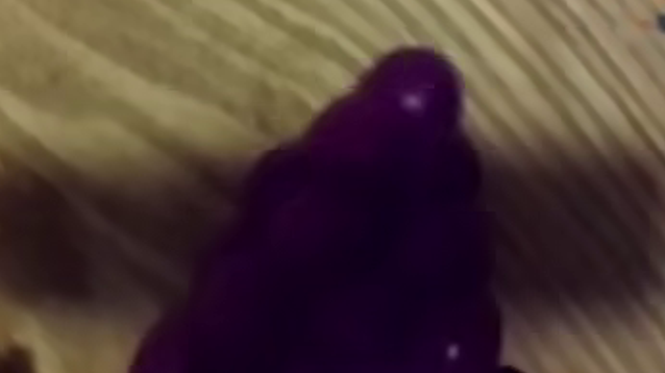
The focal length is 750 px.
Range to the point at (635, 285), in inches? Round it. Approx. 6 inches.
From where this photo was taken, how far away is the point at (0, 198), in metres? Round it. Approx. 0.16 metres.
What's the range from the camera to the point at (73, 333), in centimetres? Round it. Approx. 17 centimetres.
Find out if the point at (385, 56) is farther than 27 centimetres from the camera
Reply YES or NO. NO.
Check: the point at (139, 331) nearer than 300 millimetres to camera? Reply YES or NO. YES.
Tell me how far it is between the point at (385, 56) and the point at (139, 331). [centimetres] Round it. Approx. 8 centimetres.
